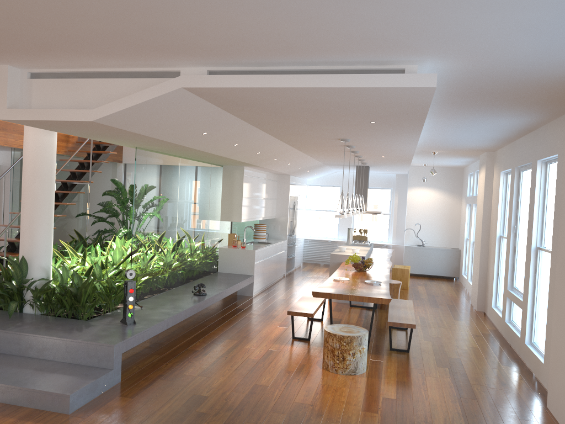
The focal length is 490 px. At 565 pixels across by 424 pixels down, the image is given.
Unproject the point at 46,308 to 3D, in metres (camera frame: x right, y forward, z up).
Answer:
(-2.53, 5.25, -1.04)

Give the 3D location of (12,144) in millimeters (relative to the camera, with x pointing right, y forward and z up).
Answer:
(-3840, 6970, 963)

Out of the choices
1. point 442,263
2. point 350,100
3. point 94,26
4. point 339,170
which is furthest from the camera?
point 339,170

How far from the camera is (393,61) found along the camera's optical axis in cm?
328

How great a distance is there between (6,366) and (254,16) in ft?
12.1

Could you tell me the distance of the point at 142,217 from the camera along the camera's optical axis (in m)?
6.04

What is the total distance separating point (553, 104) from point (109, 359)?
4555 mm

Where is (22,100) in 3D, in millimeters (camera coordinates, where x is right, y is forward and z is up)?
(-2164, 4079, 932)

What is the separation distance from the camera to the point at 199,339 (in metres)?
5.87

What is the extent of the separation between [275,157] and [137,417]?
16.2 ft

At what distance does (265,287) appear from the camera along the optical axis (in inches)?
371

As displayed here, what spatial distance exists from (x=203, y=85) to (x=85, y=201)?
611cm

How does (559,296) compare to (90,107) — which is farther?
(559,296)

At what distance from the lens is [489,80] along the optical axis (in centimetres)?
365

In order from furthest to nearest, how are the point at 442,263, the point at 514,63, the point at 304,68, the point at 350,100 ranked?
1. the point at 442,263
2. the point at 350,100
3. the point at 304,68
4. the point at 514,63

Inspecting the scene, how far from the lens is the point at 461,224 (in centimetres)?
1187

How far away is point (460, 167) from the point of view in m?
11.9

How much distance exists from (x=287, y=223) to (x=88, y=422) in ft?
24.9

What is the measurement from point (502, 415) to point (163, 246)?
4456mm

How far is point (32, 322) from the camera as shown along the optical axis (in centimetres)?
493

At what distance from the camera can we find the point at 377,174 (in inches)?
513

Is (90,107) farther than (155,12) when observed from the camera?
Yes

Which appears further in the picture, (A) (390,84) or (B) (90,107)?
(B) (90,107)
